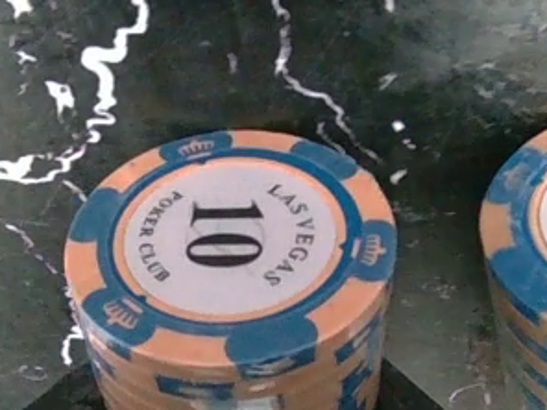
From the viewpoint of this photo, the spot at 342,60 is 10.4 centimeters away.
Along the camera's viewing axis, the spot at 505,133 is 11.2 centimeters out.
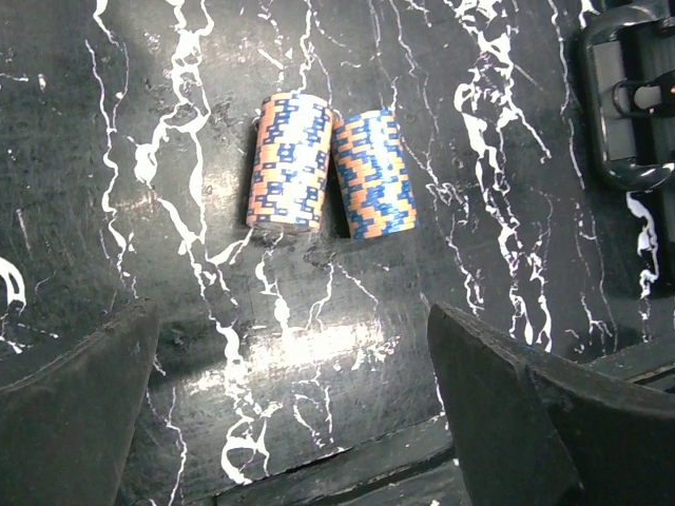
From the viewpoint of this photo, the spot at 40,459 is 7.8 centimeters away.
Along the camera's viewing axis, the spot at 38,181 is 21.5 centimeters out.
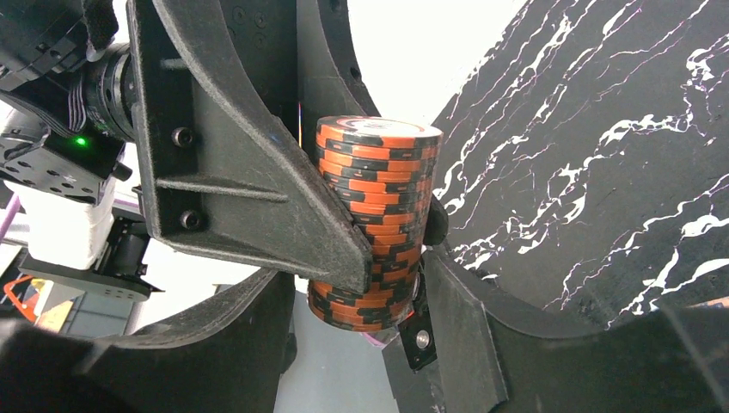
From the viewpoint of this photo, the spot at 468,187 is 45.5 centimeters away.
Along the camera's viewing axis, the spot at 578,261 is 31.2 centimeters out.
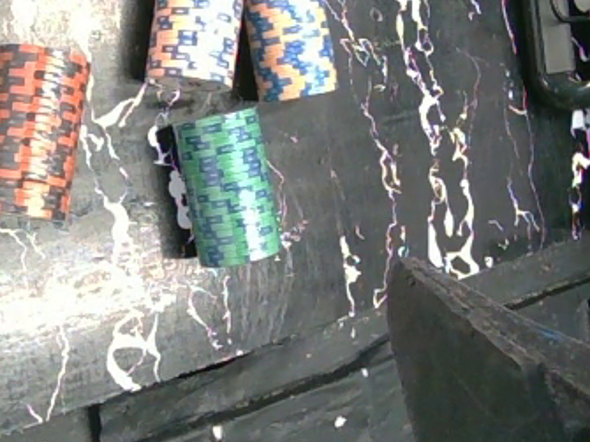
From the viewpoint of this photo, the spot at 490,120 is 49.0 centimeters away.
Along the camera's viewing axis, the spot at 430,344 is 12.8 centimeters out.
